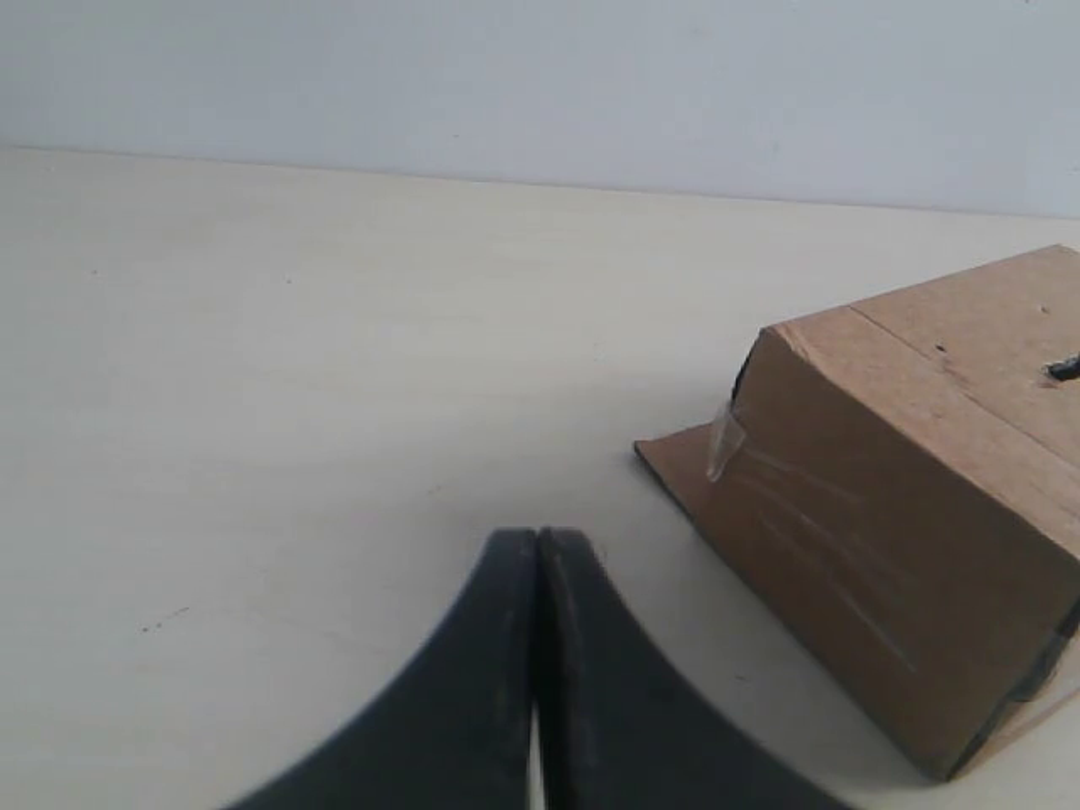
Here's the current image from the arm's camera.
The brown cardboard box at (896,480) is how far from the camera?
around 27.1 cm
